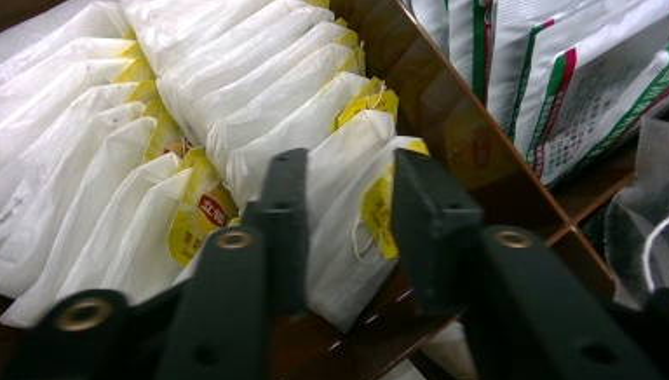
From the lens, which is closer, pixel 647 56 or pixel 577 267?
pixel 577 267

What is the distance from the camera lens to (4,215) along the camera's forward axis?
0.088m

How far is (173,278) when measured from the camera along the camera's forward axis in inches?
3.76

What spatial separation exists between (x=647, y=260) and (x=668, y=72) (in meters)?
0.044

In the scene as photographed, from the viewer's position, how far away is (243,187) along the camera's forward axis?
102 mm

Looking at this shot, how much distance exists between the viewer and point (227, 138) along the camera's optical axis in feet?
0.318

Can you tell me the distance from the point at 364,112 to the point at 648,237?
0.242 ft

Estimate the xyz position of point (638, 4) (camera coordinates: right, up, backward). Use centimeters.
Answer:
(8.1, 5.0, -10.3)

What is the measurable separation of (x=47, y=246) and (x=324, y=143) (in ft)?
0.241

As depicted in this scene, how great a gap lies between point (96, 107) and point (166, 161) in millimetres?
22

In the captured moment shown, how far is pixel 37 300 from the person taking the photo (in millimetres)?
83

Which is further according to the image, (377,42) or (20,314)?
(377,42)

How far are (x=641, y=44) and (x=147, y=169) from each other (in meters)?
0.144

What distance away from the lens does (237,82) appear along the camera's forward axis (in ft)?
0.333

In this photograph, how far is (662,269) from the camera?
82 mm

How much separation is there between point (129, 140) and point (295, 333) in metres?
0.074

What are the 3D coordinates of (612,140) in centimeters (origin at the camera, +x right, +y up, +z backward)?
(7.8, 1.4, -10.8)

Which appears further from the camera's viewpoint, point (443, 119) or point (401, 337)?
point (443, 119)

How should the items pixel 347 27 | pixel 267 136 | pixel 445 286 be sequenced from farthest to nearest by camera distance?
pixel 347 27 → pixel 267 136 → pixel 445 286

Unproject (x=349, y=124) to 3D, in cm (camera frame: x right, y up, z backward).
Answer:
(0.4, 1.9, -11.1)

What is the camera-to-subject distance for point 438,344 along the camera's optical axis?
97mm

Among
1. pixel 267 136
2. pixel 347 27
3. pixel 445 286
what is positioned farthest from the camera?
pixel 347 27

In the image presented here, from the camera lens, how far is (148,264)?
3.67 inches
